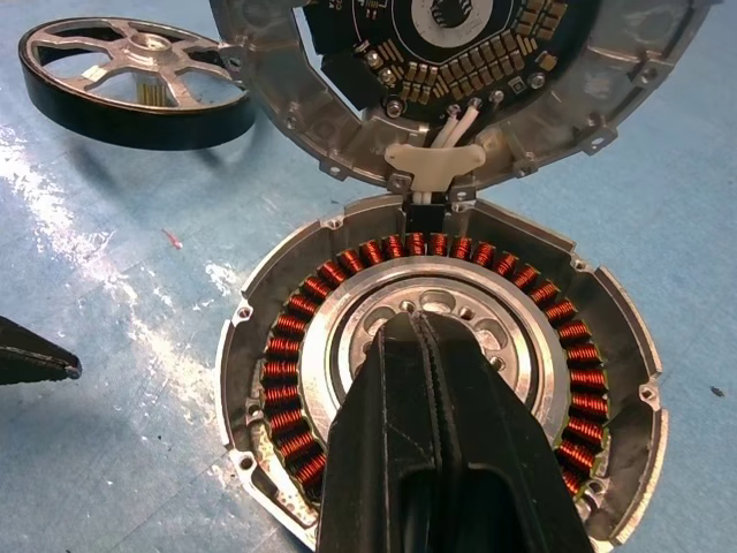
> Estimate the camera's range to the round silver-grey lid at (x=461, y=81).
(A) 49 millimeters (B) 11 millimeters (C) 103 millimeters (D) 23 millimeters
C
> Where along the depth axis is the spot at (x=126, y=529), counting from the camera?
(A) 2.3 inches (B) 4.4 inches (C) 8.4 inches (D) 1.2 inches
B
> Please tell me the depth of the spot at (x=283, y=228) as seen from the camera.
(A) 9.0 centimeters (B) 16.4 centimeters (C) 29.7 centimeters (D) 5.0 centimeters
B
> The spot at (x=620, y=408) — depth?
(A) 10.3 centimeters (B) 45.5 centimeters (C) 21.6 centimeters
A
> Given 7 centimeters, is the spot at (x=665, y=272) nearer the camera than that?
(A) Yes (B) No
B
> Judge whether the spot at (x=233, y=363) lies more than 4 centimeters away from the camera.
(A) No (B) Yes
B
